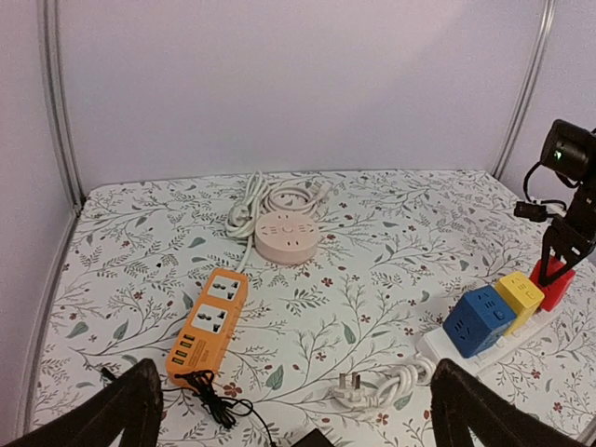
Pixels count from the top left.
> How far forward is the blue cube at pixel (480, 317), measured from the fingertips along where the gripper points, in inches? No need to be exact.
7 inches
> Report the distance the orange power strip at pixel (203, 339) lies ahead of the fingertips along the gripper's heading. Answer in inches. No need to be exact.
7 inches
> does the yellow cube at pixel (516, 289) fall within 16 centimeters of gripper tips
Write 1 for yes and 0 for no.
0
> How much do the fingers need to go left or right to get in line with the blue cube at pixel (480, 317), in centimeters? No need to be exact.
21 centimeters right
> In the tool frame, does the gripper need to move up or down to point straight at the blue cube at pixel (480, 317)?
Down
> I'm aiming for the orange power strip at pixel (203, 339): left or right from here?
Left
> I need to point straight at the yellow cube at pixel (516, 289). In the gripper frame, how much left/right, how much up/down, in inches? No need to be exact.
11 inches right, 6 inches down
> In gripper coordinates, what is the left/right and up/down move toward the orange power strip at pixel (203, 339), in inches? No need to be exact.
4 inches left, 6 inches down
